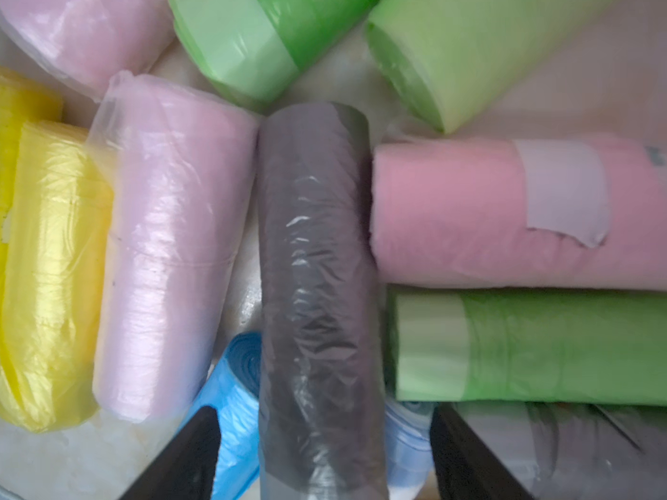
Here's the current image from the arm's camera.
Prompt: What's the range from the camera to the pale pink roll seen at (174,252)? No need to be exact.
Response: 12 cm

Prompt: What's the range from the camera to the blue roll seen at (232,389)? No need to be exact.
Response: 13 cm

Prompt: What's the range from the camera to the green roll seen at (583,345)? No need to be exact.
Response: 12 cm

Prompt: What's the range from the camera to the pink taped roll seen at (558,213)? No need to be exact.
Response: 10 cm

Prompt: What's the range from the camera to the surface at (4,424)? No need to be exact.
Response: 20 cm

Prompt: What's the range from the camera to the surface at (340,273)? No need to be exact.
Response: 11 cm

